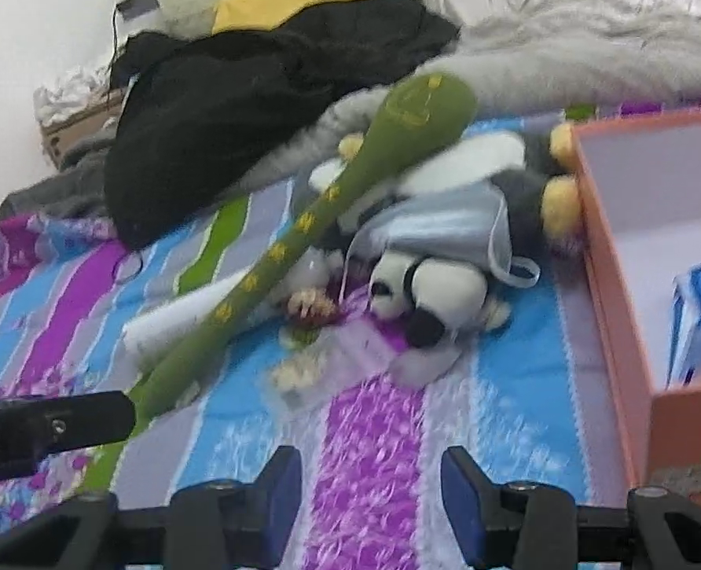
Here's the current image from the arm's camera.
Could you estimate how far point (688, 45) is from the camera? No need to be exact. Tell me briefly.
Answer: 760 mm, roughly.
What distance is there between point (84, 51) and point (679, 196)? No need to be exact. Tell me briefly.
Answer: Looks like 2242 mm.
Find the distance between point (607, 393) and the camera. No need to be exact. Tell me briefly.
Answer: 387 mm or so.
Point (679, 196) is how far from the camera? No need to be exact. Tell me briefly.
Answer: Roughly 505 mm from the viewpoint.
